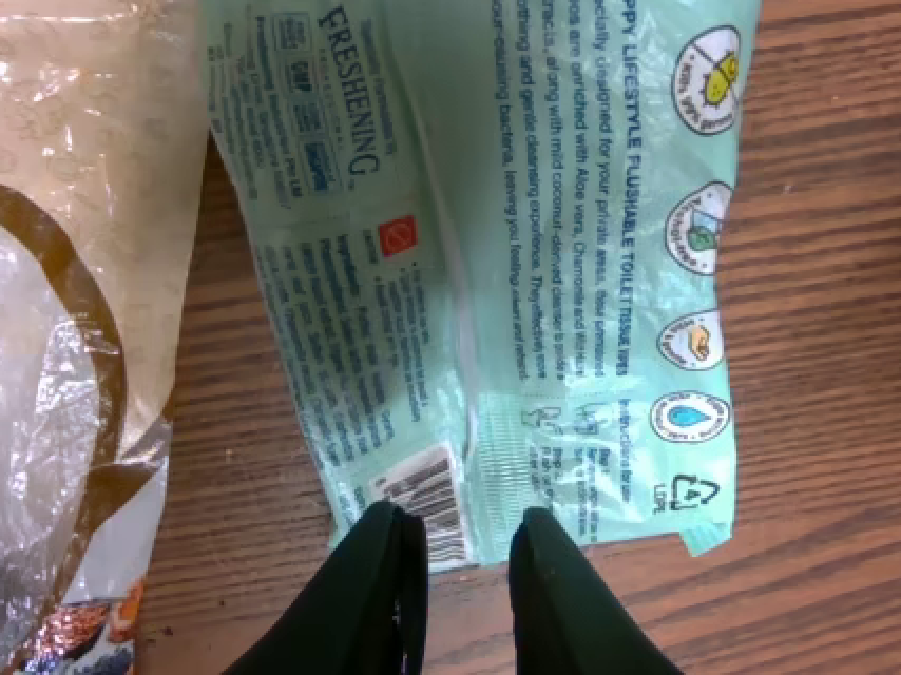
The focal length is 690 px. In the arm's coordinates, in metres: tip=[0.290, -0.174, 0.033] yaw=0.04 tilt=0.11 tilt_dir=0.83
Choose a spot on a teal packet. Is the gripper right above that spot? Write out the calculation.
Teal packet: pixel (475, 66)
Going straight down, the gripper lands at: (447, 449)
Gap right in the picture ≈ 0.002 m
Gap up in the picture ≈ 0.062 m
Picture right, in the arm's axes = (cos(yaw), sin(yaw)) = (cos(0.04), sin(0.04)) = (0.999, 0.040)
Picture up, in the arm's axes = (-sin(yaw), cos(yaw)) = (-0.040, 0.999)
Move = gap right × picture right + gap up × picture up = 0.002 × (0.999, 0.040) + 0.062 × (-0.040, 0.999) = (0.000, 0.062) m
Target = tip + move = (0.290, -0.174) + (0.000, 0.062) = (0.290, -0.112) m
Length of the move = √(0.000² + 0.062²) = 0.062 m
Lined up (within 0.02 m)? 0.062 ≥ 0.02, so no
